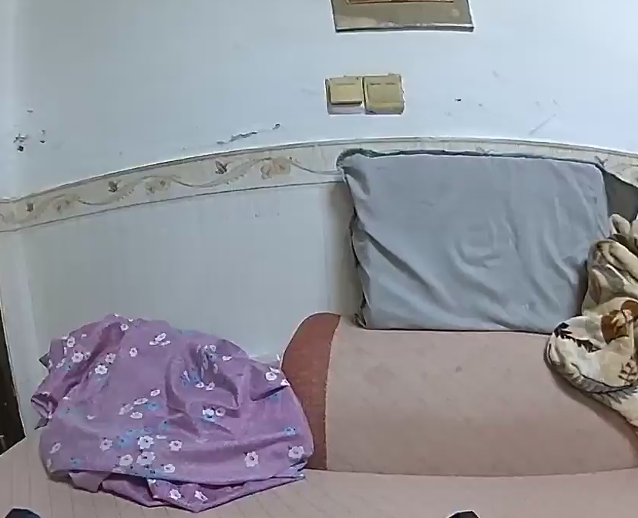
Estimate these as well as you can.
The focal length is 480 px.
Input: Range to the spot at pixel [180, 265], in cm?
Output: 113.9 centimeters.
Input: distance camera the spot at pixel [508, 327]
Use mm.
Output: 891 millimeters.
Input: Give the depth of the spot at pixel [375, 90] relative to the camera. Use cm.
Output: 106.6 centimeters.
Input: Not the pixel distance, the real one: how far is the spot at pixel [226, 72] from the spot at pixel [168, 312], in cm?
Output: 63.4 centimeters.
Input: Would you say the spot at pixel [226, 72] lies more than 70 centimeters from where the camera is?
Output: Yes.
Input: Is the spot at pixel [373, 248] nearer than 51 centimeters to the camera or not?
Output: No.
